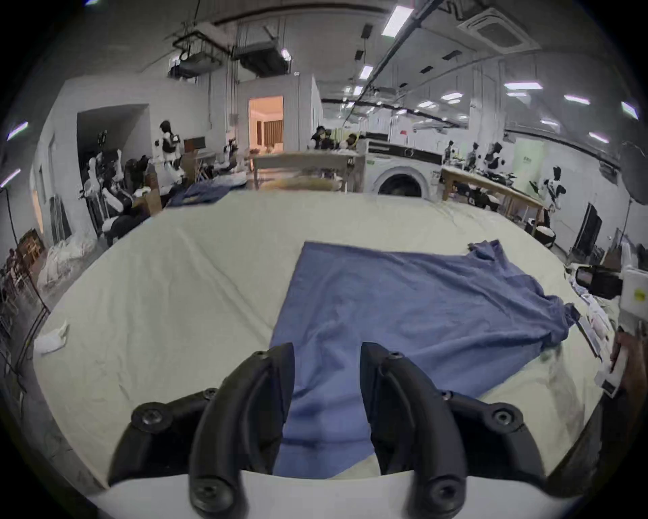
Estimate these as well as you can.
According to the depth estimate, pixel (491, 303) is 28.0 cm from the camera.
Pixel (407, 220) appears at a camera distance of 61.3 cm.
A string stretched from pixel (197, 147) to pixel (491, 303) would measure 580.7 cm.
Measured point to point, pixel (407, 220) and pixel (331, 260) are 37.9 cm apart.
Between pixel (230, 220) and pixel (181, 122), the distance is 544.3 cm.
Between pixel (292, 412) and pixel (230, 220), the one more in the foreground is pixel (292, 412).
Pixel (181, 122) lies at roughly 315.1 cm from the camera.
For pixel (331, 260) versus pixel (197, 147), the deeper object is pixel (197, 147).
